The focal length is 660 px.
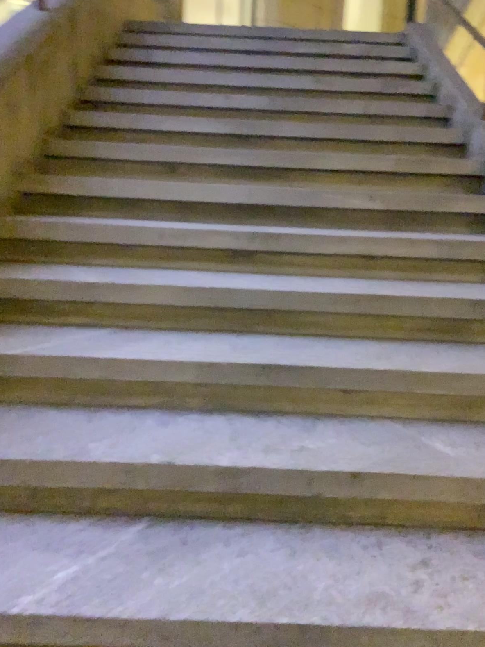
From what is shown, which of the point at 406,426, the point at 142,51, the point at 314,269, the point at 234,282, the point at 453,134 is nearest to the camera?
the point at 406,426

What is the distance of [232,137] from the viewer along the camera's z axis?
3222 millimetres

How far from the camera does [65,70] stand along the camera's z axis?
10.5ft

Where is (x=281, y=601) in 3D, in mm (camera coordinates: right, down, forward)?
(74, 530, 1261)

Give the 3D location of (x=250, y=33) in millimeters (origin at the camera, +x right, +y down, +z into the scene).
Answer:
(55, -2037, 4603)

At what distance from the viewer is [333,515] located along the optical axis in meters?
1.54

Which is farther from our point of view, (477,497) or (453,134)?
(453,134)

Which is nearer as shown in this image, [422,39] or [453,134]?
[453,134]

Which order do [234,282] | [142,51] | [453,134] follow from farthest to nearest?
[142,51] → [453,134] → [234,282]

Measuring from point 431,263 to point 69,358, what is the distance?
1.34 m

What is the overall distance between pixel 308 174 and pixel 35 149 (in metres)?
1.18

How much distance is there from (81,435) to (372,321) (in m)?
0.99

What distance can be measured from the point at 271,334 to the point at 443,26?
3344 millimetres

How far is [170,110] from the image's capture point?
3500mm

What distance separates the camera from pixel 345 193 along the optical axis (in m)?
2.69

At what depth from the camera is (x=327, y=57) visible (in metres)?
4.15

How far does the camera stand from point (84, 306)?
214 cm

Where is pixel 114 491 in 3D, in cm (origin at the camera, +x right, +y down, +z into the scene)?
(-30, 39, 154)

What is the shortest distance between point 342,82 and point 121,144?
1.47m

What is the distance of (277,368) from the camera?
1777mm

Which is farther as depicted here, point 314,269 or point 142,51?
point 142,51

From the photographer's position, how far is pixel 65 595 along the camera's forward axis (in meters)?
1.25

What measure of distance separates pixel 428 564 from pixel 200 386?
2.38 ft
